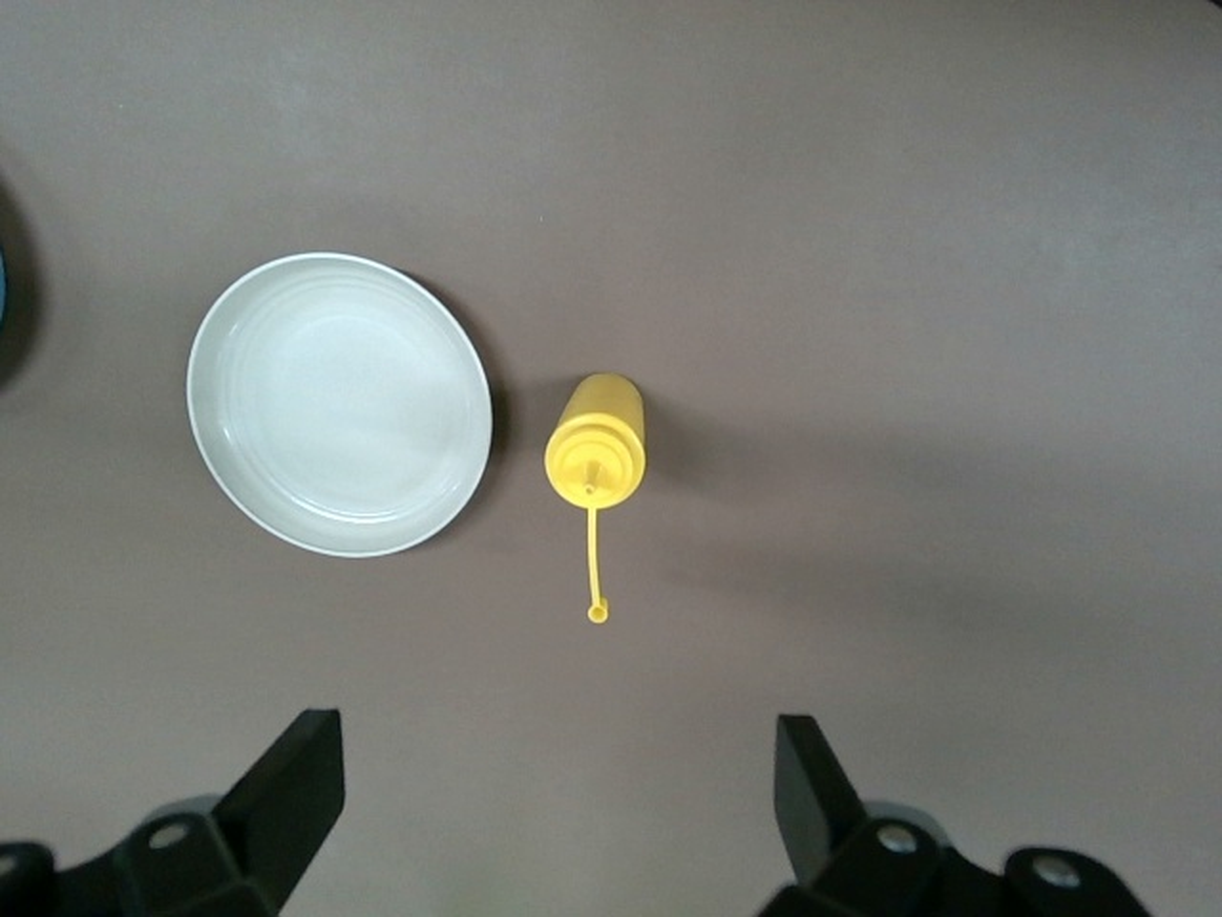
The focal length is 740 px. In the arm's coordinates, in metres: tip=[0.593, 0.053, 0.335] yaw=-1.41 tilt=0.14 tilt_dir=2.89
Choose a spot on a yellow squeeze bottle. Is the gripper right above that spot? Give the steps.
Yellow squeeze bottle: pixel (596, 447)
Where the gripper would land: (611, 494)
Offset right in the image ≈ -0.007 m
Offset up in the image ≈ 0.022 m
Image right, in the arm's axes = (cos(yaw), sin(yaw)) = (cos(-1.41), sin(-1.41)) = (0.160, -0.987)
Image up, in the arm's axes = (-sin(yaw), cos(yaw)) = (0.987, 0.160)
Move = offset right * image right + offset up * image up = -0.007 * (0.160, -0.987) + 0.022 * (0.987, 0.160) = (0.021, 0.010) m
Target = tip + move = (0.593, 0.053) + (0.021, 0.010) = (0.614, 0.063) m
Length of the move = sqrt(0.021^2 + 0.010^2) = 0.023 m
Lined up (within 0.02 m)? 0.023 >= 0.02, so no
